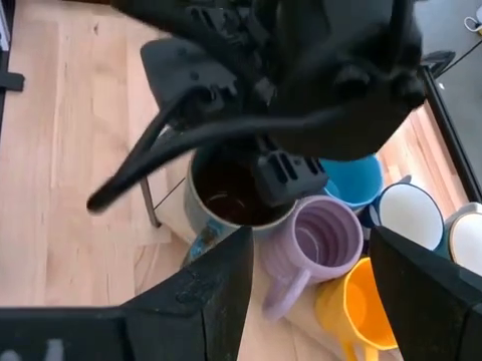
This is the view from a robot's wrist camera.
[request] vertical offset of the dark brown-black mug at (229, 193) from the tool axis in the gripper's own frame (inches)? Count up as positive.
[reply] -2.8
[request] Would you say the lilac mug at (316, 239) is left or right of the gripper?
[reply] right
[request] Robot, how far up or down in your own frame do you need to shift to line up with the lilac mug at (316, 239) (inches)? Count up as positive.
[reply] -5.7
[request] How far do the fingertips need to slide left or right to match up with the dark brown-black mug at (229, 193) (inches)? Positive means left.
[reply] 2.7
